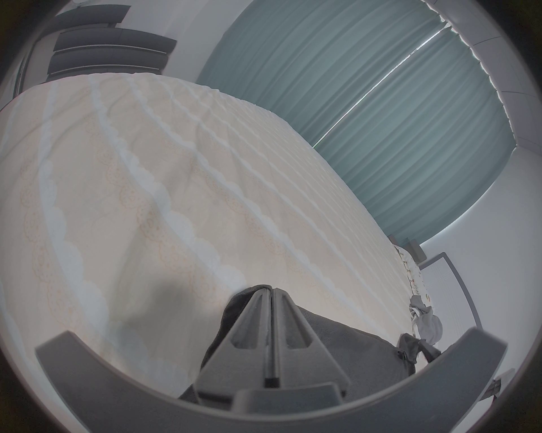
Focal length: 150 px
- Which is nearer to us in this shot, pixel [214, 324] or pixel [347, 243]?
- Pixel [214, 324].
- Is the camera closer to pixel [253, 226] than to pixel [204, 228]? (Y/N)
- N.
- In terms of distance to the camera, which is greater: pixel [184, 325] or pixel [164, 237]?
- Pixel [164, 237].
